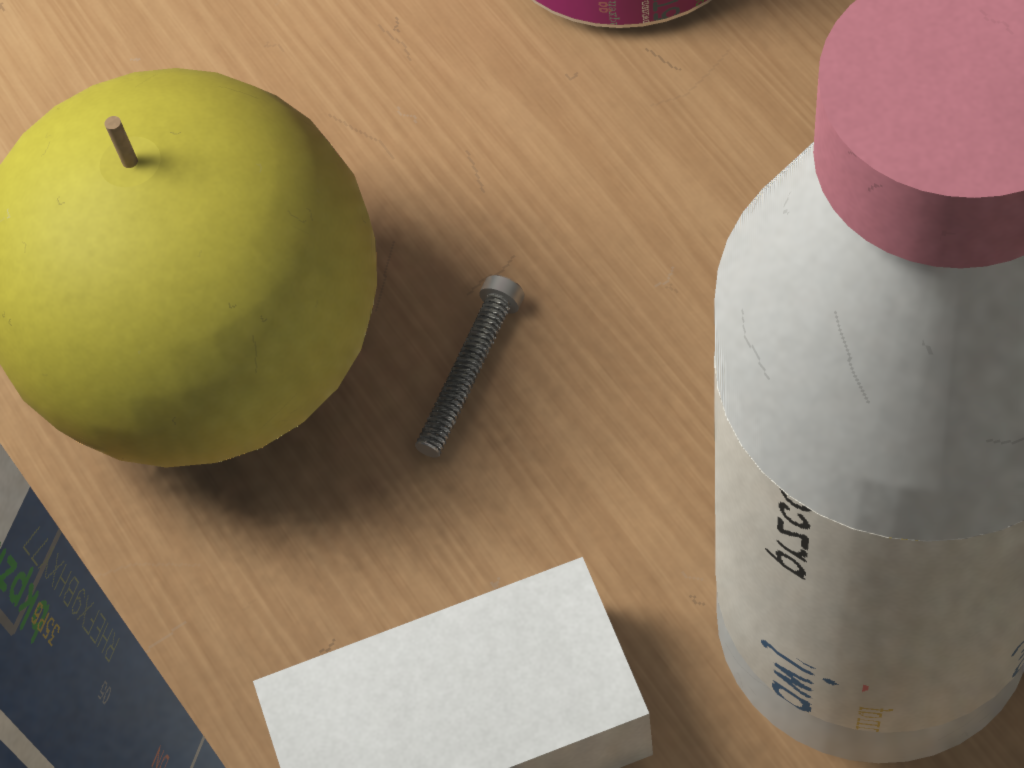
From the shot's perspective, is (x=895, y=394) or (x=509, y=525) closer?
(x=895, y=394)

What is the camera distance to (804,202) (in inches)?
8.69

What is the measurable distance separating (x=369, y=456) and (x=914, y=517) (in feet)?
0.447

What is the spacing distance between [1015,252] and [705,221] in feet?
0.537

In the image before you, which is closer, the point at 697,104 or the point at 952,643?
the point at 952,643

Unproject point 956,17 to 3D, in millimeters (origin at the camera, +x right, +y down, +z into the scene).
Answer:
(46, -38, 205)

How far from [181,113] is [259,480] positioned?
0.070 meters

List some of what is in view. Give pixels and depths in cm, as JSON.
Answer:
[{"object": "block", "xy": [470, 688], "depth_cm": 30.4}]

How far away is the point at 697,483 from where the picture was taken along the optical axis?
34.0 cm

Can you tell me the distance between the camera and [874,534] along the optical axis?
0.787 ft

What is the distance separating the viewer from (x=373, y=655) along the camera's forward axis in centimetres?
30.9

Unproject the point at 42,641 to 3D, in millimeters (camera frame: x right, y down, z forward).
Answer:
(-49, 27, 206)

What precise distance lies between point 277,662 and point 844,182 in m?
0.162

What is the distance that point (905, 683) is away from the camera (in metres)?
0.281

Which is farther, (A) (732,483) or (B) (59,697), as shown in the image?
(A) (732,483)

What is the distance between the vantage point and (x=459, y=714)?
0.993 ft

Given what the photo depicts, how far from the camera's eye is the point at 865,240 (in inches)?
8.33

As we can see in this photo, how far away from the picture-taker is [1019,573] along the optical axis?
0.837 feet
